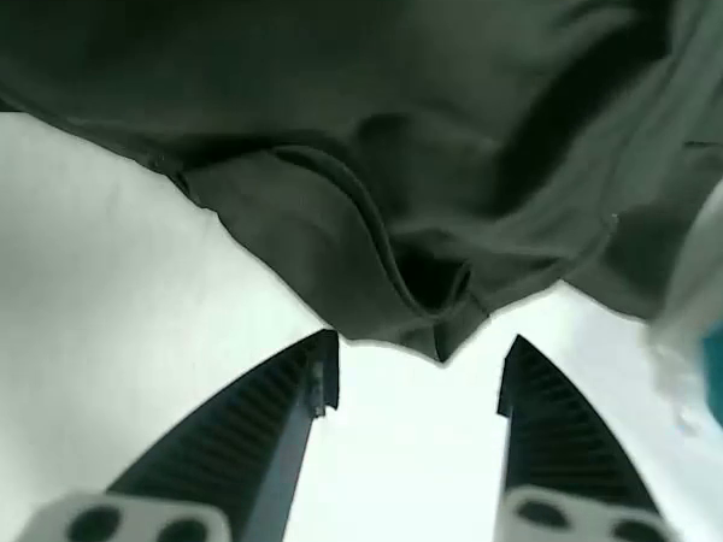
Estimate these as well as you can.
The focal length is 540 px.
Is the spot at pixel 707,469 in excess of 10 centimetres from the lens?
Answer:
yes
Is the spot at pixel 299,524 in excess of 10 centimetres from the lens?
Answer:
yes
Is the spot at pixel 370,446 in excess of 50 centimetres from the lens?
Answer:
no
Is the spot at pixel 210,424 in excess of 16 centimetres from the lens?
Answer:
no
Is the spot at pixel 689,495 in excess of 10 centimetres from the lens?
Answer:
yes
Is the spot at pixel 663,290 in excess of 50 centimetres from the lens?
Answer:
no
